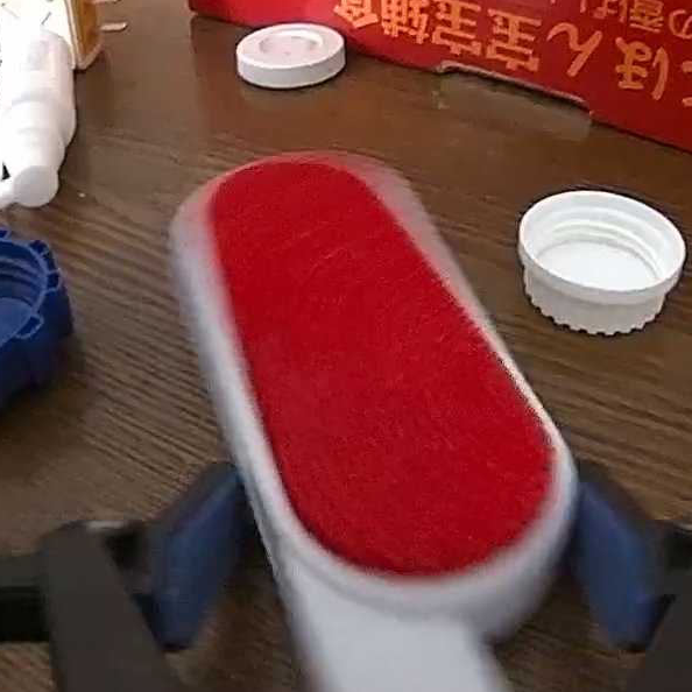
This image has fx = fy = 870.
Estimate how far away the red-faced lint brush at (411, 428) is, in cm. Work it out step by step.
Real size ≈ 5.0 cm
Edges: (245, 486), (532, 387)
Apparent size = √((532 - 245)² + (486 - 387)²) = 304 px
Distance from the camera = focal length · real size / apparent size = 870 · 5.0 / 304 = 14.3 cm
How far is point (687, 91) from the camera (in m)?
0.259
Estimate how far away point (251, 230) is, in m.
0.176
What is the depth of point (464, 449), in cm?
13.2
